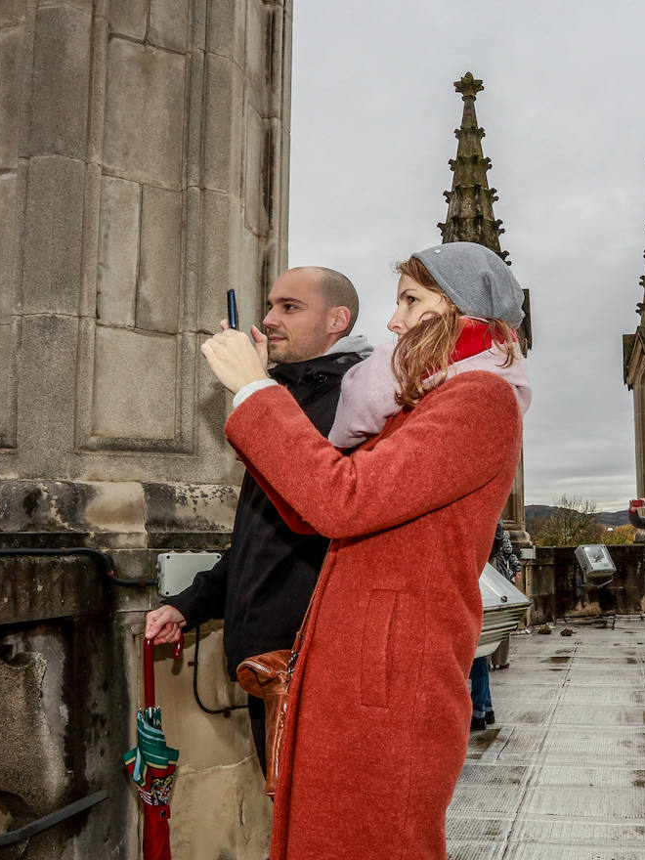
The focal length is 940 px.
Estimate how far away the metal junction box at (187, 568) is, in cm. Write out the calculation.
Edge pixels: (156, 556), (221, 556)
Actual span ≈ 17.7 cm
Span in the image = 221 − 156 = 65 px
Depth = focal length × actual span ÷ span in the image = 940 × 17.7 ÷ 65 = 256.0 cm
